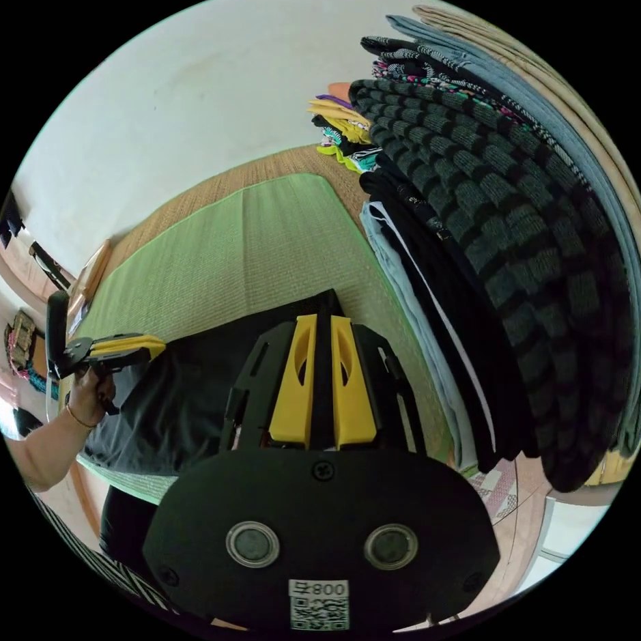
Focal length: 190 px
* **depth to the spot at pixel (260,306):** 27 centimetres.
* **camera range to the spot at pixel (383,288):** 26 centimetres.
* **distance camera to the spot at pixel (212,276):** 31 centimetres.
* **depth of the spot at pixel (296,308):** 25 centimetres.
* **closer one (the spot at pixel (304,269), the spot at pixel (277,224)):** The spot at pixel (304,269).
